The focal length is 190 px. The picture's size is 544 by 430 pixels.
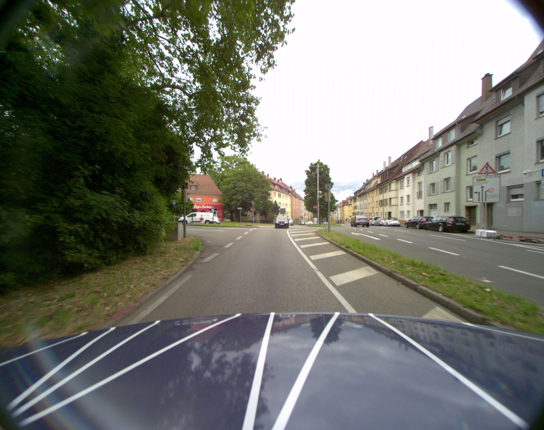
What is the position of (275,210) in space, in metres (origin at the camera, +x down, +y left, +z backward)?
(-1.50, -0.59, -46.67)

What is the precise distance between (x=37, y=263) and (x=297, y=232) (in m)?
16.3

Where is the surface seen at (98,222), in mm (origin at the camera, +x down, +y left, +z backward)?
(118, 3973, -4348)

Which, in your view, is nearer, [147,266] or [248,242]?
[147,266]

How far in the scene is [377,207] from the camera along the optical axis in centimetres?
5006

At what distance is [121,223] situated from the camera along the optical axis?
4.39m

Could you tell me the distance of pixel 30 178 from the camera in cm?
345

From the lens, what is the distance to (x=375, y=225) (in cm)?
3817

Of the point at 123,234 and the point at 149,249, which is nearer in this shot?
the point at 123,234

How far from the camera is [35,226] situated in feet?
10.7

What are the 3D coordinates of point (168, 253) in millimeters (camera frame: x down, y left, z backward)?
(1540, 4393, -8030)

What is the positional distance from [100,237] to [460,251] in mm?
13224

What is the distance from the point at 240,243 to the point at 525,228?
64.9 ft

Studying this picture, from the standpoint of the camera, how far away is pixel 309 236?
49.6 ft

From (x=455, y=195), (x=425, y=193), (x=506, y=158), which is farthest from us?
(x=425, y=193)

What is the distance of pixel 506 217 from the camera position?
15297 mm

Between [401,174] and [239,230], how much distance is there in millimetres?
34610

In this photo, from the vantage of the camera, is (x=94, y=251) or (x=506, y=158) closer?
(x=94, y=251)

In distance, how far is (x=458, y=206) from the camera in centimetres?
2059

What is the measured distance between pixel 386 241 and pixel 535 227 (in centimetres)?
1045

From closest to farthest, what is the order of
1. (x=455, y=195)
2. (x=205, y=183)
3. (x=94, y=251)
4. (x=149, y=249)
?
(x=94, y=251), (x=149, y=249), (x=455, y=195), (x=205, y=183)

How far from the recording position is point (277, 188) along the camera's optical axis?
204ft

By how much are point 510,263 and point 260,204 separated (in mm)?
33437
